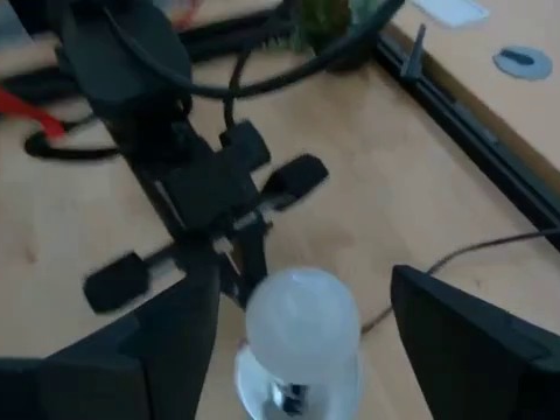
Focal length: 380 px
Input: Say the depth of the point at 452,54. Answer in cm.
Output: 53.6 centimeters
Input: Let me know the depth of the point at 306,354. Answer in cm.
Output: 18.3 centimeters
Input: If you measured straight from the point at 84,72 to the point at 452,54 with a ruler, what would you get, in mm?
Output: 508 millimeters
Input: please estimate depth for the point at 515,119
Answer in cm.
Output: 45.9 centimeters
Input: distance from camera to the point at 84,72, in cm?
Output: 19.0 centimeters
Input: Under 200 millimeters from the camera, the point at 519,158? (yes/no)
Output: No
